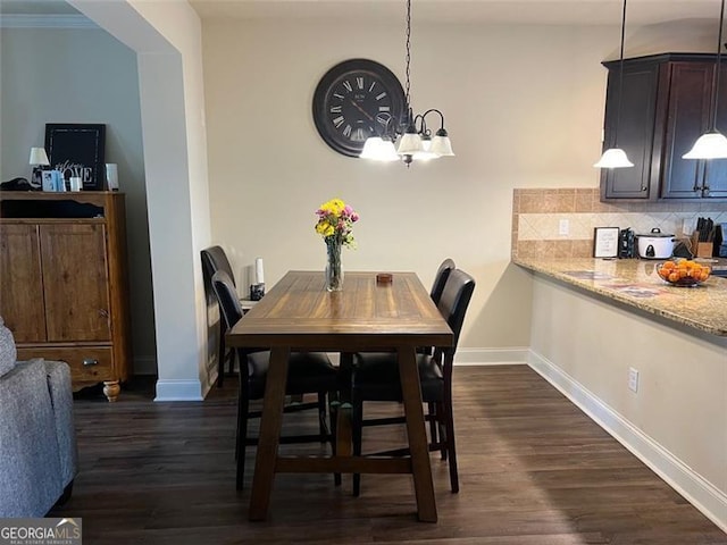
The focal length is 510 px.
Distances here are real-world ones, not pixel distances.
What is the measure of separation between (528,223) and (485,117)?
0.87m

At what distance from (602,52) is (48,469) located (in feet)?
13.8

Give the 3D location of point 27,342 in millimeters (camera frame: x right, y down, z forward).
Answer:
(-2166, 451, 3264)

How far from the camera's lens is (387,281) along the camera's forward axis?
3.08 meters

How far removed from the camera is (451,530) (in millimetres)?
2033

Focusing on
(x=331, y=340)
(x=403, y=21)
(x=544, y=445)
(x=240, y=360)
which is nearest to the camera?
(x=331, y=340)

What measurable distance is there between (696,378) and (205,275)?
2.87 metres

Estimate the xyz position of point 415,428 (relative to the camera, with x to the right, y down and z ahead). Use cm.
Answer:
(21, 64, 208)

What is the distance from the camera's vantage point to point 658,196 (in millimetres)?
3590

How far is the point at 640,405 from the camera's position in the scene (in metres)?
2.64

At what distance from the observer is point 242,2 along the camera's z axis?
3.26 metres

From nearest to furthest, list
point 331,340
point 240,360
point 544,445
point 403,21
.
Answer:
1. point 331,340
2. point 240,360
3. point 544,445
4. point 403,21

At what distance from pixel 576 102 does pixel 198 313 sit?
3.13 meters

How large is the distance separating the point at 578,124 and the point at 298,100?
211 centimetres

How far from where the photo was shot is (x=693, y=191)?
359 cm

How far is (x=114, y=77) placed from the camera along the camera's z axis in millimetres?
3592

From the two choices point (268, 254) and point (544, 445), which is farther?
point (268, 254)

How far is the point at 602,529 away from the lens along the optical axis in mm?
2047

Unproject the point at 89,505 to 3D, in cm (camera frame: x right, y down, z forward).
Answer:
(-119, 101, 219)

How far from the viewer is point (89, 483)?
2.37 meters

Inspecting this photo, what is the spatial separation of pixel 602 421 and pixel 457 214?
1.75 m

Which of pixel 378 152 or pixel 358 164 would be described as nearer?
pixel 378 152

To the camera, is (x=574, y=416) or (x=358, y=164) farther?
(x=358, y=164)
